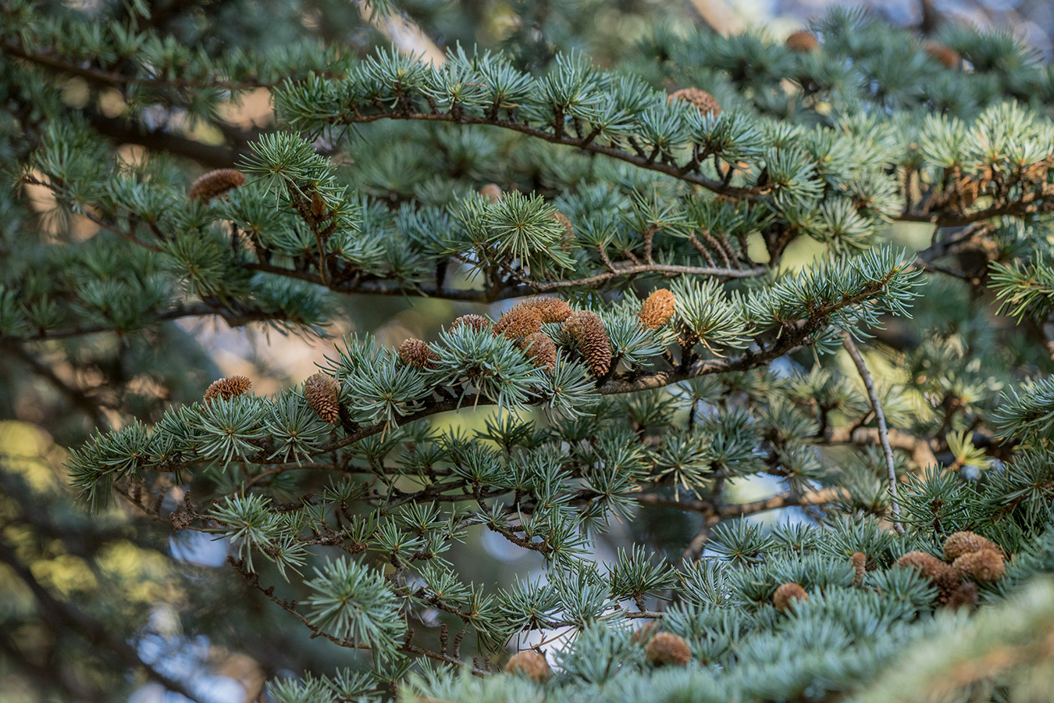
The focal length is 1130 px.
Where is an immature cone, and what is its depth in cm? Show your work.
Location: (590, 340)
Opposite edges: (577, 312), (606, 372)
Apparent size = √((606 - 577)² + (372 - 312)²) = 67 px
Physical size ≈ 4.3 cm
Depth = focal length × physical size / apparent size = 1130 × 4.3 / 67 = 72.5 cm
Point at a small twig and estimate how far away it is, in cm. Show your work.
Location: (880, 427)
Opposite edges: (846, 332), (903, 533)
Apparent size = √((903 - 846)² + (533 - 332)²) = 209 px
Physical size ≈ 15.5 cm
Depth = focal length × physical size / apparent size = 1130 × 15.5 / 209 = 83.8 cm
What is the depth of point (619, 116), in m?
0.84
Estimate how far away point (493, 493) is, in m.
0.82
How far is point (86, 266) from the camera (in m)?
1.09
